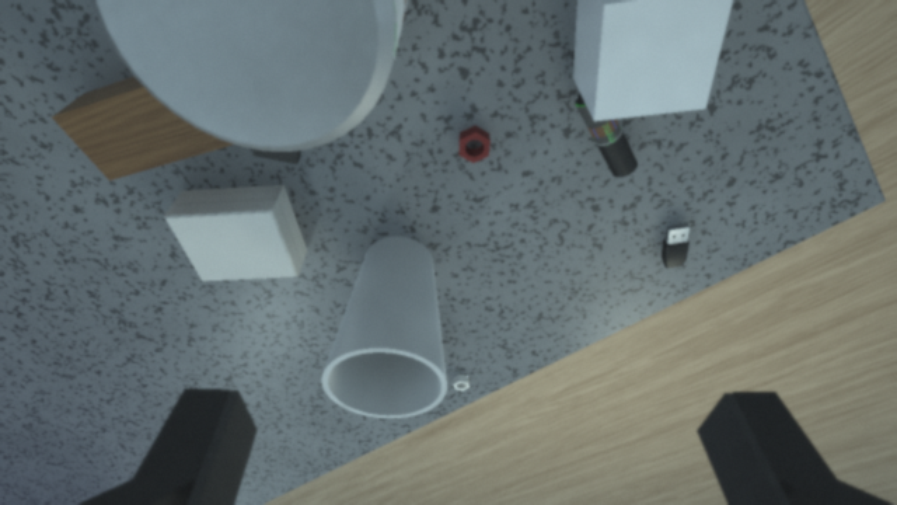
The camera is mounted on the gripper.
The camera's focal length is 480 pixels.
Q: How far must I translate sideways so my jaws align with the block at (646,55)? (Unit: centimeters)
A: right 7.0 centimeters
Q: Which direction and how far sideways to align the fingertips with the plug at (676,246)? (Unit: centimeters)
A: right 13.6 centimeters
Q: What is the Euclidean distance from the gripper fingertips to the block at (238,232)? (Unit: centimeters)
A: 20.7 centimeters
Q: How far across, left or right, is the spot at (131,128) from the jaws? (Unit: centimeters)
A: left 15.6 centimeters
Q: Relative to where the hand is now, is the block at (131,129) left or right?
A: left
